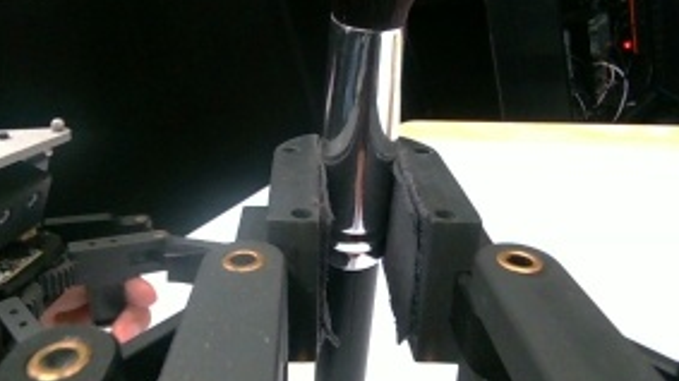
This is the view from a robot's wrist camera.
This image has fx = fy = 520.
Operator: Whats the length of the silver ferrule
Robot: Estimated 4.3 cm.
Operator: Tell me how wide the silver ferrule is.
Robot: About 1.2 cm, judging by the image.
